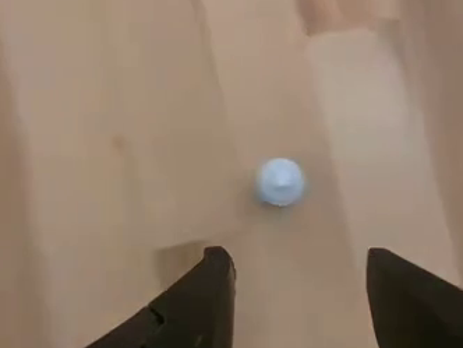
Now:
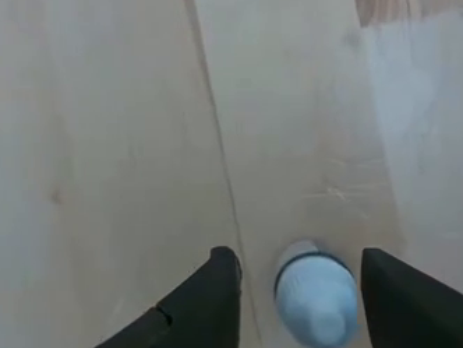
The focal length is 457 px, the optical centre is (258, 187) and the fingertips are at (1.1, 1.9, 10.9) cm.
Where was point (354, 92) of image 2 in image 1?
[305, 85]
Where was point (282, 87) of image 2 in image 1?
[260, 77]
